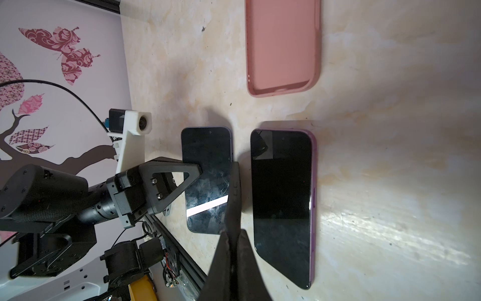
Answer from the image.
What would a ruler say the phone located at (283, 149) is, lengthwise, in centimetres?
14.4 centimetres.
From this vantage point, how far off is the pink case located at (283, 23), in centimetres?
15.2 centimetres.
